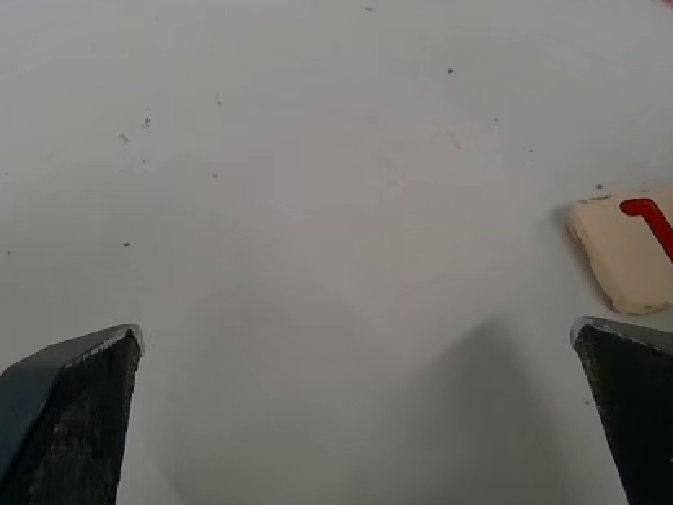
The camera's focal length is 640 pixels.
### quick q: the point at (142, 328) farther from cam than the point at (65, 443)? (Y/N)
Y

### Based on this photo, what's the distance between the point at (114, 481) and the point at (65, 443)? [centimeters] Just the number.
2.1

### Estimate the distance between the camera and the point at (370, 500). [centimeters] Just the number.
10.3

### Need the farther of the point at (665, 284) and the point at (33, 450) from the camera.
point at (665, 284)

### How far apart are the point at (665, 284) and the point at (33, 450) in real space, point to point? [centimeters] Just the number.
12.0

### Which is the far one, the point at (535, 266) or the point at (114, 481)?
point at (535, 266)

